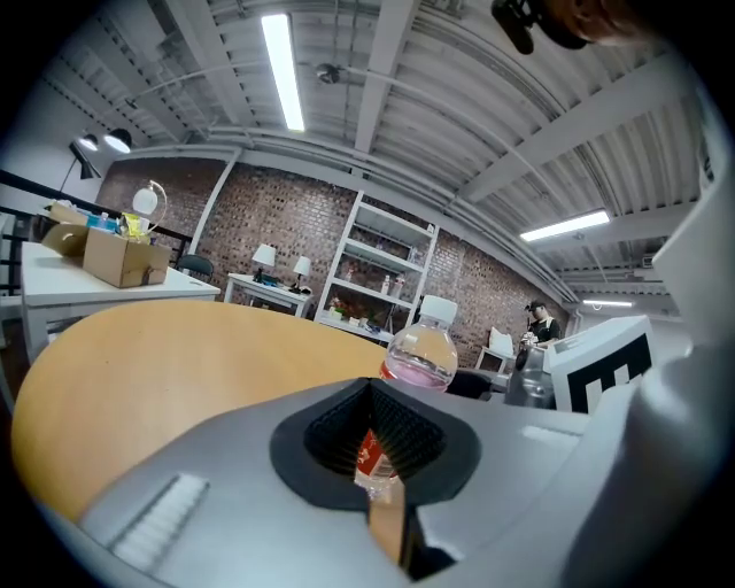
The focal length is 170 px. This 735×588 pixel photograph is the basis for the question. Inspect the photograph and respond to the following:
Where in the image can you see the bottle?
(419, 350)

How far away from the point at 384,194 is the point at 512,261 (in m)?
2.858

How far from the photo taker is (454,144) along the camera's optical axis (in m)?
1.597

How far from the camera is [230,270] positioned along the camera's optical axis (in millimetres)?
2080

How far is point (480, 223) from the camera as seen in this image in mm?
2312

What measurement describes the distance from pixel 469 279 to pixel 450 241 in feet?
2.362

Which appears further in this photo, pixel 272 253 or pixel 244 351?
pixel 272 253

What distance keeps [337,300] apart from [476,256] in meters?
2.474

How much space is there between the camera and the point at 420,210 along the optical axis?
2.566 metres

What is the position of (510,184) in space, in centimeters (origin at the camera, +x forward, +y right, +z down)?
(176.4, 194.3, -149.0)

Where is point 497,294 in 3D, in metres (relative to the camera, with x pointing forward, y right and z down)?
(2.839, 2.422, 0.052)

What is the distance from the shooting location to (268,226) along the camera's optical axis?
2.176 meters

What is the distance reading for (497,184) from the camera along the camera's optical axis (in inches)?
63.46

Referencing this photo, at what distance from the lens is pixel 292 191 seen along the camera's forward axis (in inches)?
87.64

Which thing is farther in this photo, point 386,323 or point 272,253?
point 386,323

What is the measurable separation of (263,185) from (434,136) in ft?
8.112

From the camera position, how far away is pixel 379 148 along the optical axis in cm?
209.2

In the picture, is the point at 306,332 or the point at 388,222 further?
the point at 388,222
